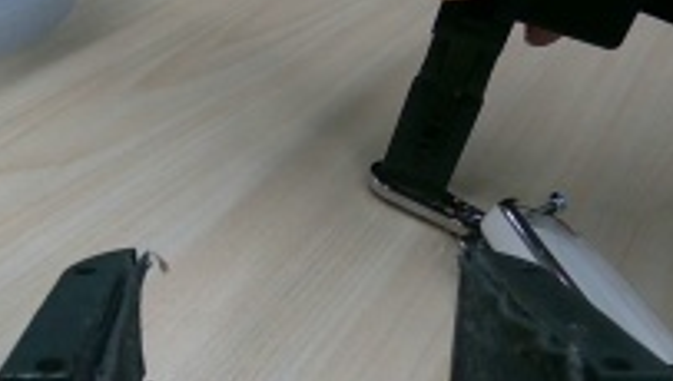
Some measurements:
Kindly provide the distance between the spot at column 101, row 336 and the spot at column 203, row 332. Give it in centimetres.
Straight line: 12.0 centimetres.
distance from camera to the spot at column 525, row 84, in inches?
About 13.6 inches.
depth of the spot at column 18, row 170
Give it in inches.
Somewhere near 8.8 inches.
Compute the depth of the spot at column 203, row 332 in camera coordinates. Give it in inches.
About 7.6 inches from the camera.
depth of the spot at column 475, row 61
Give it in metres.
0.222 metres.
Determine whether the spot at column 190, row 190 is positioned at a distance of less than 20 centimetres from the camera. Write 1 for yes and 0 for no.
0
